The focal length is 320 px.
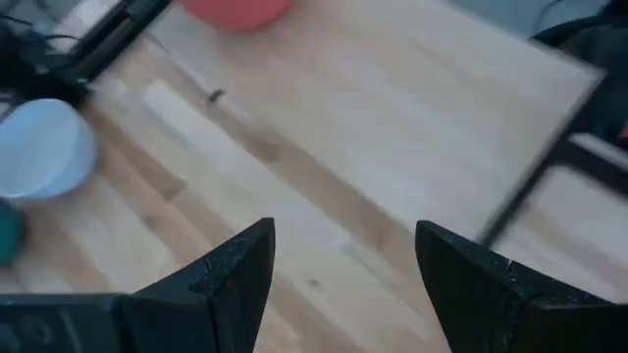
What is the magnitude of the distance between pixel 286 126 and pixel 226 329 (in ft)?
0.80

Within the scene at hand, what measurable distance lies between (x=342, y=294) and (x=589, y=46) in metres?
0.79

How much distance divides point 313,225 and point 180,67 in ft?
1.17

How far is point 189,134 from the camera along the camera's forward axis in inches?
19.27

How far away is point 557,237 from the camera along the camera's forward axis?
0.36 meters

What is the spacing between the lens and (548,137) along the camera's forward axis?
24.5 centimetres

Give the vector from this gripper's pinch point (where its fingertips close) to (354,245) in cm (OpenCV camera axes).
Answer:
(3.3, 6.4, 28.7)

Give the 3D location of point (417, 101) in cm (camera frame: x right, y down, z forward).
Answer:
(8.5, -6.7, 27.6)

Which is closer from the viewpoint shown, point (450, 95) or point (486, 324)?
point (486, 324)

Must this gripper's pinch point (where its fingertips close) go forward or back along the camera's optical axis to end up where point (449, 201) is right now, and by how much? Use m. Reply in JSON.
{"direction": "forward", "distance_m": 0.137}

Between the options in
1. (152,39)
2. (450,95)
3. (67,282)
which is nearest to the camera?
(450,95)

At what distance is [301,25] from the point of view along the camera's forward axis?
1.066 feet

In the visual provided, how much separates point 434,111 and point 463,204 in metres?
0.08

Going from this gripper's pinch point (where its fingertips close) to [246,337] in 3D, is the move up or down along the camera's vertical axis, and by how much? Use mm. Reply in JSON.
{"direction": "down", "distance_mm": 21}

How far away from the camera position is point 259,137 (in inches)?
18.43

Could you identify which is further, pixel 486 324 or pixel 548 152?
pixel 548 152

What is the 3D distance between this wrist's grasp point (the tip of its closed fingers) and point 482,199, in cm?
17.4

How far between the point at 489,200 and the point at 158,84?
523mm

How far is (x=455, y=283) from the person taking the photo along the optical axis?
8.1 cm

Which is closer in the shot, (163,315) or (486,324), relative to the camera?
(163,315)

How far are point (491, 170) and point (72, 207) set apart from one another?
0.57m

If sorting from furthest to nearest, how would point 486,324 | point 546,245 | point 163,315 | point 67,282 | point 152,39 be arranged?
point 152,39, point 67,282, point 546,245, point 486,324, point 163,315

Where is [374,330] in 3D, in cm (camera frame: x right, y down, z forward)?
(6.2, 17.4, 36.3)

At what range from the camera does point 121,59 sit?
565 millimetres

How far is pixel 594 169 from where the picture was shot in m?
0.36

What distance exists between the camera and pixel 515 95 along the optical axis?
10.24 inches

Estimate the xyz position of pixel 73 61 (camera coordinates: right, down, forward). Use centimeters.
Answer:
(-43.3, -20.6, 55.4)
